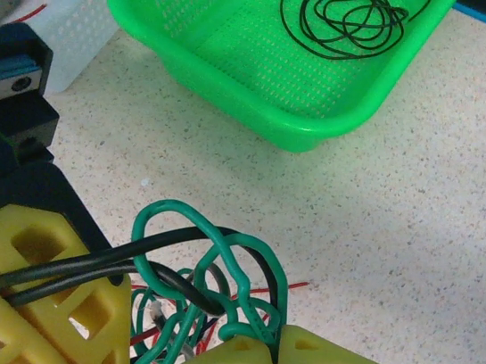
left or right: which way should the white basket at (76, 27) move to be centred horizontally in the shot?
Right.

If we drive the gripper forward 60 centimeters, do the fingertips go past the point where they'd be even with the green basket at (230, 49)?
Yep.

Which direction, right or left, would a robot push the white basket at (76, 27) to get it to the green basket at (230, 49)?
Right.

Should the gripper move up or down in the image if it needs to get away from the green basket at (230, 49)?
Down.

